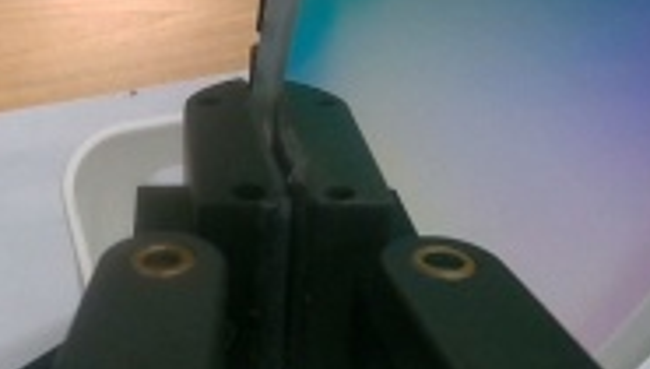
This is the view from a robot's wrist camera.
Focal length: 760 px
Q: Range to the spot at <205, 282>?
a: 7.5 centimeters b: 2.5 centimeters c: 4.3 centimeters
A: a
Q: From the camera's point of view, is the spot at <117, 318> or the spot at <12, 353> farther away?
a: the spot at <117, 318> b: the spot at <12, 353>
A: b
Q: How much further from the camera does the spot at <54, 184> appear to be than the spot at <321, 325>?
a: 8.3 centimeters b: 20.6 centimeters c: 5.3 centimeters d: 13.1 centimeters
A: b
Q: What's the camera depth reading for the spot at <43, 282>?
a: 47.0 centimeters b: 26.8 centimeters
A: b
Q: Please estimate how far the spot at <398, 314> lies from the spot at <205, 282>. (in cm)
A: 1.9 centimeters.
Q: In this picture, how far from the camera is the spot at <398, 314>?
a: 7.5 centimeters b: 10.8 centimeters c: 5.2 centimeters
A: a
